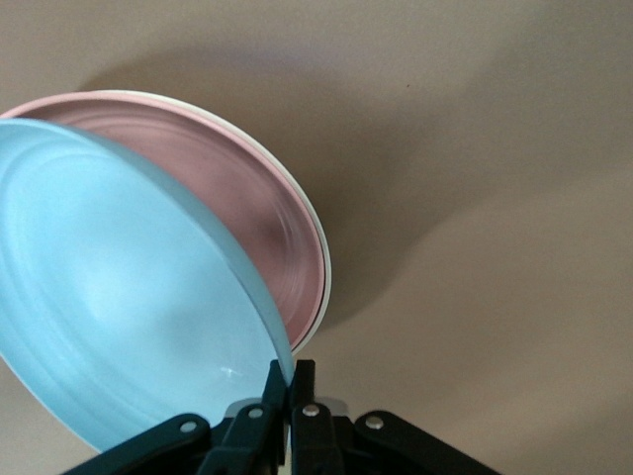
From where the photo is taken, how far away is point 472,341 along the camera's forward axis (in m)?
0.26

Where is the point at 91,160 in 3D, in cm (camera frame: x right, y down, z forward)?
(-9.1, -3.1, 15.2)

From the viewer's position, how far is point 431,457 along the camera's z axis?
9.4 centimetres

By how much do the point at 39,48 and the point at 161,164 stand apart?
0.08 metres

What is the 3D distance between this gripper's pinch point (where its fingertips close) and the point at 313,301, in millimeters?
51

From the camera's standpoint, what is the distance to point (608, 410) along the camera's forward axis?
27.7cm

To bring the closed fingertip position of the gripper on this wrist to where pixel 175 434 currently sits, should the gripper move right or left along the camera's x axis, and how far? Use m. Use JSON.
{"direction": "left", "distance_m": 0.029}

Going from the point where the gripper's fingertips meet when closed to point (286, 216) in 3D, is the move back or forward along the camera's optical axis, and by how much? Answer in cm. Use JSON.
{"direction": "forward", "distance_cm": 3.1}

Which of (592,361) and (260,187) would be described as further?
(592,361)

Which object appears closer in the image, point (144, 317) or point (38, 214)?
point (38, 214)

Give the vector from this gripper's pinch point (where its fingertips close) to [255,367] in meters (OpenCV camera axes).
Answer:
(-0.019, 0.001, 0.017)

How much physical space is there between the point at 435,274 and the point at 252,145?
133 mm

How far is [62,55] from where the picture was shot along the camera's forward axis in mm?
183

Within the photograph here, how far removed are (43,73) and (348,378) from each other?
0.846 feet

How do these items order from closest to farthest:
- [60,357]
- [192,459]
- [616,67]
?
[192,459], [616,67], [60,357]

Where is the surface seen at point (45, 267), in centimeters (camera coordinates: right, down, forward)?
(-13.7, 1.4, 19.0)

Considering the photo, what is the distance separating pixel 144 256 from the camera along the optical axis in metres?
0.18

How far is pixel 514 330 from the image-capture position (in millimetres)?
248

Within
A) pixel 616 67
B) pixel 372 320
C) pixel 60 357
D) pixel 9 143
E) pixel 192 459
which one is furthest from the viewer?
pixel 372 320

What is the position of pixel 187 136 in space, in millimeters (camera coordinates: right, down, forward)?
(-63, -49, 181)

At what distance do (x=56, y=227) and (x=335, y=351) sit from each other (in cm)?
18.1

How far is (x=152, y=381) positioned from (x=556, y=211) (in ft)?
0.78

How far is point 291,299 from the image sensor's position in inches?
8.37

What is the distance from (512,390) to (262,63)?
272 millimetres

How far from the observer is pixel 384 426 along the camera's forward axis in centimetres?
10.6

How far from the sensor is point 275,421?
118 mm

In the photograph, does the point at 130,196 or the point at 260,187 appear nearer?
the point at 130,196
